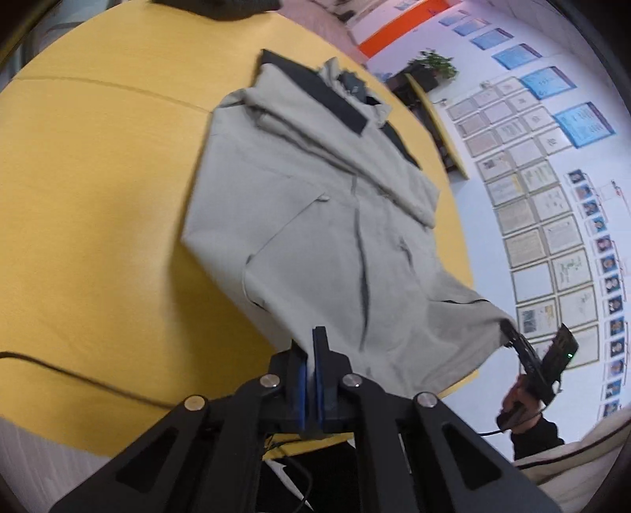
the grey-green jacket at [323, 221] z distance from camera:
31 cm
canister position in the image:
not in frame
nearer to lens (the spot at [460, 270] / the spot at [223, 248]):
the spot at [223, 248]
